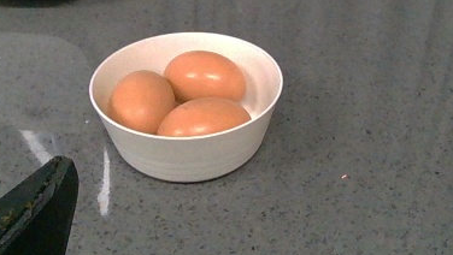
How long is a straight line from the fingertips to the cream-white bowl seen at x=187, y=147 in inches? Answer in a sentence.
The cream-white bowl seen at x=187, y=147 lies roughly 6.2 in from the fingertips.

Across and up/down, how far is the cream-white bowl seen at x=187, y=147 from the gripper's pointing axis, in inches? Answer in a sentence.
In gripper coordinates, pointing the fingers straight at the cream-white bowl seen at x=187, y=147 calls for a shift of 1.1 in to the left and 3.8 in down.

